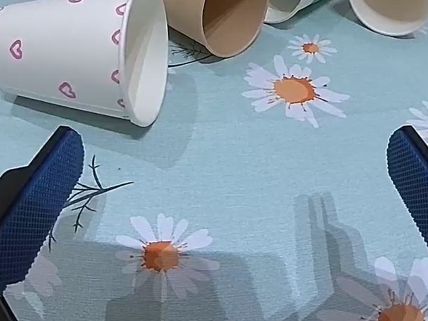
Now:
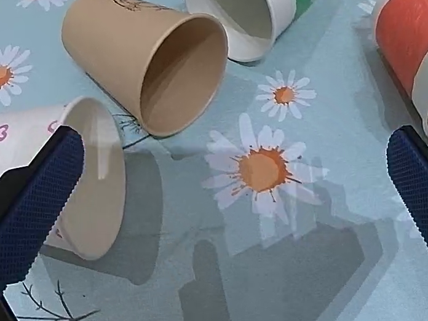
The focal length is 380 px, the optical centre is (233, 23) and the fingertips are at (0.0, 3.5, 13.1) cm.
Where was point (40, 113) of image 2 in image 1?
out of view
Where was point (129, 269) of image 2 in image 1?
[167, 148]
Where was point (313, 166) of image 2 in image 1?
[337, 93]
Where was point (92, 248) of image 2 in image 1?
[143, 113]
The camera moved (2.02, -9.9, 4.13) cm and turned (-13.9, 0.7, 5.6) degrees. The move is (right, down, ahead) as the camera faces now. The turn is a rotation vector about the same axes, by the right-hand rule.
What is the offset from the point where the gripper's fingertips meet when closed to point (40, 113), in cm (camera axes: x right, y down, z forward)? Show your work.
In image 1: out of view, so can't triangulate
Estimated depth ~ 14.5 cm
Right of the camera ~ -8.3 cm
Down from the camera ~ 3.8 cm
Offset = (right, down, depth) - fingertips = (-8.3, 3.8, 14.5) - (0.0, 3.5, 13.1) = (-8.3, 0.3, 1.4) cm
Between the fingers? no
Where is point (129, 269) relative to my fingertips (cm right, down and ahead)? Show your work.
In image 1: (167, 148)
Lens distortion: too large to triangulate
Estimated depth ~ 15.2 cm
Right of the camera ~ -5.1 cm
Down from the camera ~ 12.0 cm
Offset = (right, down, depth) - fingertips = (-5.1, 12.0, 15.2) - (0.0, 3.5, 13.1) = (-5.1, 8.5, 2.1) cm
Between the fingers? no
